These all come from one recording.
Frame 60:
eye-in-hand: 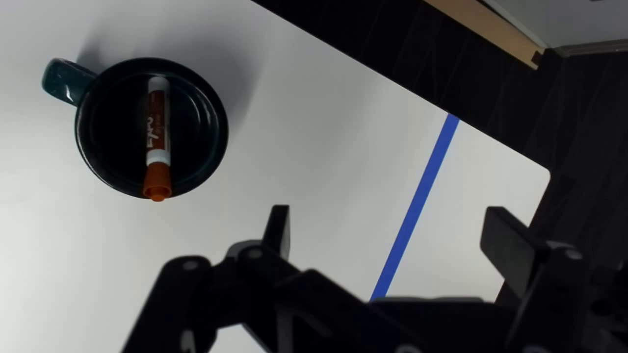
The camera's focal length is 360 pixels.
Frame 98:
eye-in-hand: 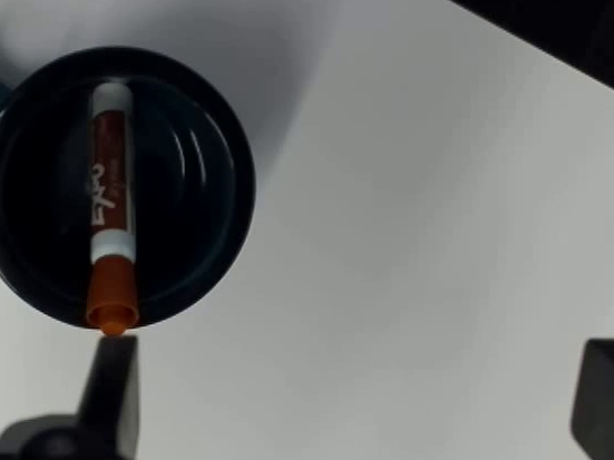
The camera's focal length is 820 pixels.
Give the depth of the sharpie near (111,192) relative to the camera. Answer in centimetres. 31.3cm or so.
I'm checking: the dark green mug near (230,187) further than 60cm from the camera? no
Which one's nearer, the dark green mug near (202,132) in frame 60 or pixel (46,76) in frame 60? Closer: pixel (46,76) in frame 60
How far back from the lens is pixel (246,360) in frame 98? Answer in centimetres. The camera is 42.0cm from pixel (246,360) in frame 98.
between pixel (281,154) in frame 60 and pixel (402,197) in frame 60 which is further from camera Pixel (402,197) in frame 60 lies farther out.
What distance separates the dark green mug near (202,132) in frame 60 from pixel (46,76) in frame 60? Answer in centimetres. Somewhere around 11.9cm.
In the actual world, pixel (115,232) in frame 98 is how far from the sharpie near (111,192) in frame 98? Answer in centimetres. About 2.0cm.
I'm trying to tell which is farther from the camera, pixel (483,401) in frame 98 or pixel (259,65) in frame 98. The more distant is pixel (483,401) in frame 98.
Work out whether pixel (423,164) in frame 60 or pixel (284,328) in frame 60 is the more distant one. I think pixel (423,164) in frame 60.
